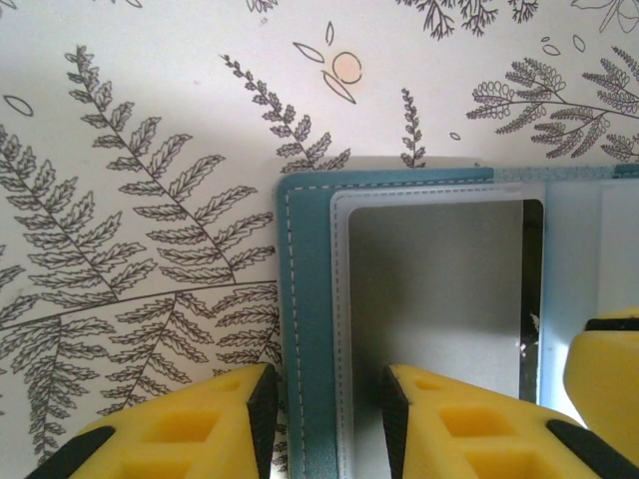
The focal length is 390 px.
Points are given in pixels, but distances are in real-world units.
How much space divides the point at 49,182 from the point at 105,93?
0.83 inches

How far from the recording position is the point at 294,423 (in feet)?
0.31

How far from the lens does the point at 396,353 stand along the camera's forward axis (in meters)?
0.10

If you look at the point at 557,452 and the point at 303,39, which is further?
the point at 303,39

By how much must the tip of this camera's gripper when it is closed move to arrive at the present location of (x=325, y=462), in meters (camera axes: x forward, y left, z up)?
(0.003, 0.001, -0.022)

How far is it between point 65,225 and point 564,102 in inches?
5.19

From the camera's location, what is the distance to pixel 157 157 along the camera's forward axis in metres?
0.08

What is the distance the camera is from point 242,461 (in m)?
0.07

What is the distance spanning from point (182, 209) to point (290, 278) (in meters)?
0.03

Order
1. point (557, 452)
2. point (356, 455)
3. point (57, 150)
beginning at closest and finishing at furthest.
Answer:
point (557, 452), point (57, 150), point (356, 455)

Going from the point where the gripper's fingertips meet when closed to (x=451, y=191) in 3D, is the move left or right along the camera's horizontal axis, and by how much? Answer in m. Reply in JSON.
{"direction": "right", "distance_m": 0.031}

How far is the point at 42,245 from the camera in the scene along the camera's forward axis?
0.08m

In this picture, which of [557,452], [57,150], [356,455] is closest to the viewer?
[557,452]

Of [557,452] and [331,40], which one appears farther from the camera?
[331,40]

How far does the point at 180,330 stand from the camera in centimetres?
8.7

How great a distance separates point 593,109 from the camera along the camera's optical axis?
0.376 feet

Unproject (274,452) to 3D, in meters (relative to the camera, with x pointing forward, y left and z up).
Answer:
(0.096, 0.012, -0.053)

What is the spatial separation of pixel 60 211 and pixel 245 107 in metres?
0.04

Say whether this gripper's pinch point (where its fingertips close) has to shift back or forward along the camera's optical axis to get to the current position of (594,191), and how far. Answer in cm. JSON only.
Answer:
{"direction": "forward", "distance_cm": 2.1}

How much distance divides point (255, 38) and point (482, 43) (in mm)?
60

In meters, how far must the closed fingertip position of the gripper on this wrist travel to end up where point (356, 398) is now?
0.009

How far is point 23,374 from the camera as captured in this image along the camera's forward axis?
0.08 metres

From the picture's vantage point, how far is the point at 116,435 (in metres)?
0.06

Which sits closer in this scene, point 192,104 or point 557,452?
point 557,452

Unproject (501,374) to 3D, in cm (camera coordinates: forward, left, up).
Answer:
(10.7, -4.9, -3.7)

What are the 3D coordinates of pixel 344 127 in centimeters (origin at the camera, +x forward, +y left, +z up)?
(9.3, -0.5, 2.7)

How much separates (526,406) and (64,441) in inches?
3.68
